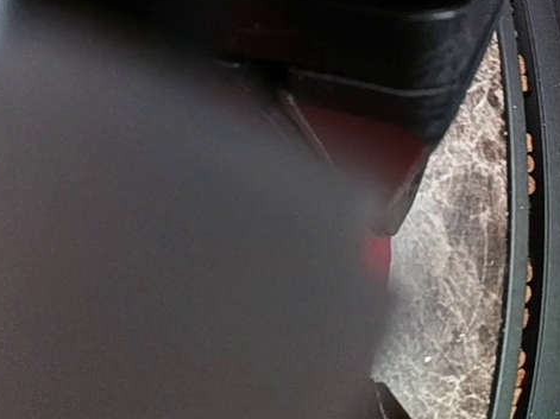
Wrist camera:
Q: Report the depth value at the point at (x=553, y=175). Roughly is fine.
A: 0.14 m
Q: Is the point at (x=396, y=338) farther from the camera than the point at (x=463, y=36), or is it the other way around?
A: the point at (x=396, y=338)
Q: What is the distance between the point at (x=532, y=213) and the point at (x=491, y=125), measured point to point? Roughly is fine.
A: 0.04 m
